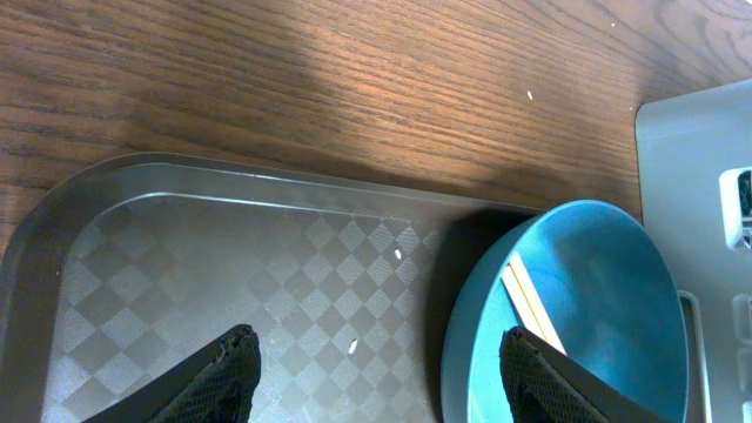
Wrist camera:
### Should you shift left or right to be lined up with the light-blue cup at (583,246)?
Right.

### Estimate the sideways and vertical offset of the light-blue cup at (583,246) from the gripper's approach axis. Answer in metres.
0.14 m right, 0.07 m down.

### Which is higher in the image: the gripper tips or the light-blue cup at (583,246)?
The light-blue cup at (583,246).

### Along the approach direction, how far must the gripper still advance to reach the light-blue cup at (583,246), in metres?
0.16 m.

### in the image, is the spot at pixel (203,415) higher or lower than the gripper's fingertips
Lower.

